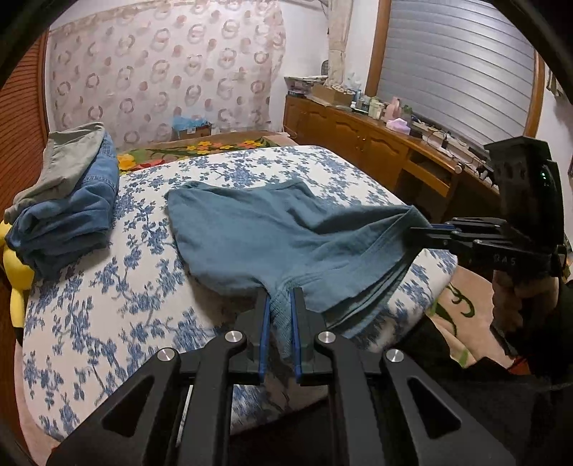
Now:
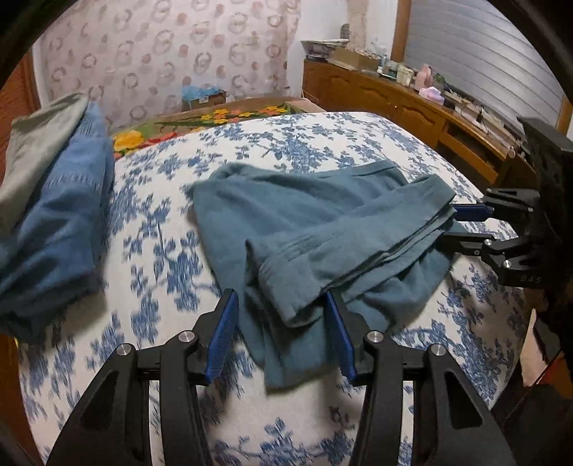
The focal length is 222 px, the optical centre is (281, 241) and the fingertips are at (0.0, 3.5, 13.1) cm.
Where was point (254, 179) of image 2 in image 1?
[203, 190]
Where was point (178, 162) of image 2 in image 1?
[162, 180]
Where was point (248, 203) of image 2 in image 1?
[196, 202]
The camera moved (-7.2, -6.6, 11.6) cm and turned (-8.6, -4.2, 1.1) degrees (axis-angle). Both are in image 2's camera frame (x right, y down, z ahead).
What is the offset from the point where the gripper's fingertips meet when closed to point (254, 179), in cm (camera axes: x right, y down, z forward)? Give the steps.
In image 1: (203, 190)
Lens distortion: too large to triangulate
Depth ≈ 18.9 cm
Right of the camera ≈ -2.4 cm
Down from the camera ≈ -5.5 cm
Offset = (right, down, depth) − fingertips = (-2.4, -5.5, 18.9) − (0.0, 3.5, 13.1) = (-2.4, -9.0, 5.8) cm
Is that point where the fingertips would close? no
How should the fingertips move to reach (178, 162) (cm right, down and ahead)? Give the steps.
In image 1: (162, 180)
Lens distortion: too large to triangulate
Depth ≈ 24.8 cm
Right of the camera ≈ -13.2 cm
Down from the camera ≈ -10.1 cm
Offset = (right, down, depth) − fingertips = (-13.2, -10.1, 24.8) − (0.0, 3.5, 13.1) = (-13.2, -13.6, 11.7) cm
Is that point where the fingertips would close? no
